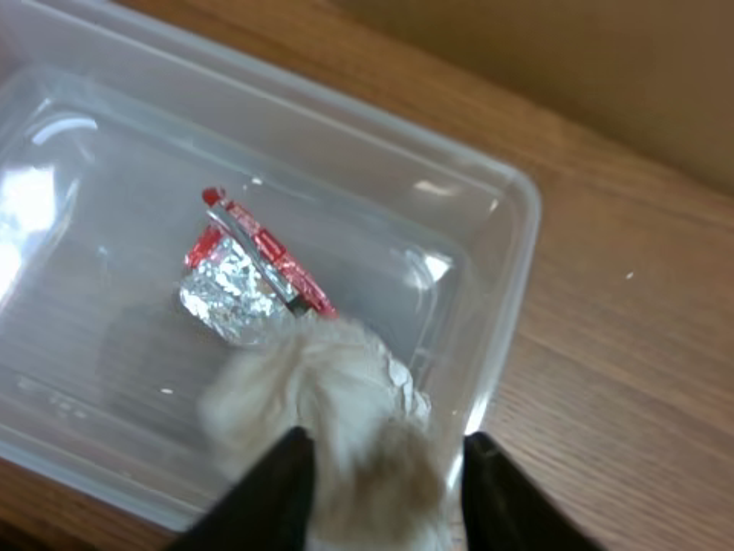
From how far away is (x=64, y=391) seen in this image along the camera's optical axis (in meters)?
0.284

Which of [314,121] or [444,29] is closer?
[314,121]

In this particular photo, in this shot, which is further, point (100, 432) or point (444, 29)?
point (444, 29)

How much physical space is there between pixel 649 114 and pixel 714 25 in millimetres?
74

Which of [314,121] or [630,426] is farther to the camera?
[630,426]

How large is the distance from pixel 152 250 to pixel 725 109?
36.0 cm

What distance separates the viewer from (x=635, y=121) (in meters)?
0.333

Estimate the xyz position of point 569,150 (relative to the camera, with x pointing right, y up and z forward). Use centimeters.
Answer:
(14.5, 8.9, 34.9)

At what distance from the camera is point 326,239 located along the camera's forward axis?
0.316 meters

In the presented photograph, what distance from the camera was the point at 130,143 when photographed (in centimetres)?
33.0

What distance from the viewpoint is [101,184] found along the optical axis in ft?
1.053

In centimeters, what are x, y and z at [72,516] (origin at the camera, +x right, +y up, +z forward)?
(-15.5, -12.7, 26.7)

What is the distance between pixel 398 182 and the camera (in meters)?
0.272

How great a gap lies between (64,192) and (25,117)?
2.35 inches

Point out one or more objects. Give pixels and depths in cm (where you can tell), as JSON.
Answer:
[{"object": "white scrap", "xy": [335, 384]}, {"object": "red wrapper", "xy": [268, 253], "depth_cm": 27.2}]

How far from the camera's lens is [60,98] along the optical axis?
0.335 meters

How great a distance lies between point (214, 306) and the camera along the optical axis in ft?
0.902

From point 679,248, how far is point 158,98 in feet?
1.171
